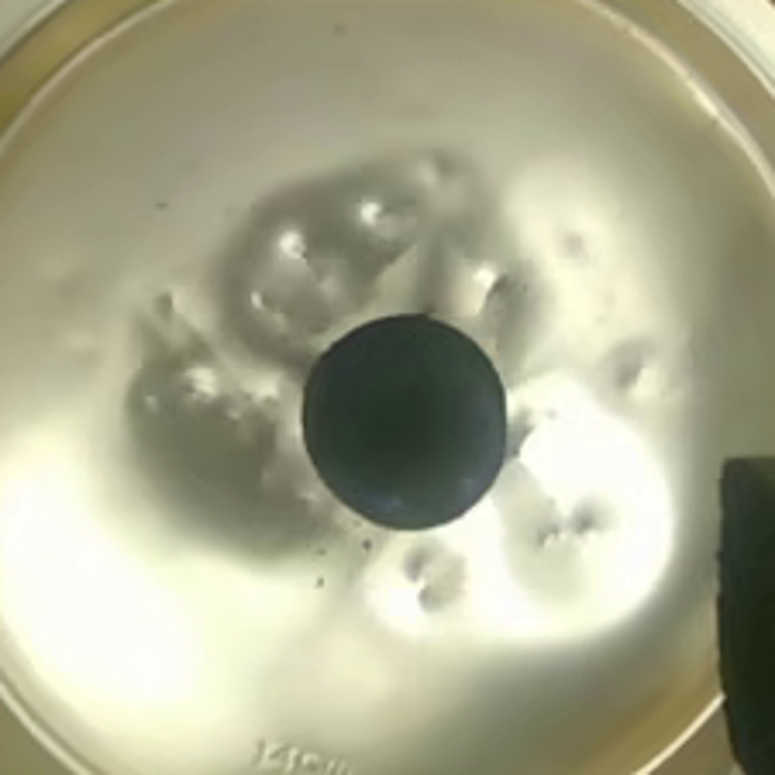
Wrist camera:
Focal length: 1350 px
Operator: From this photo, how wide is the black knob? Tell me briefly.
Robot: Something like 2.5 centimeters.
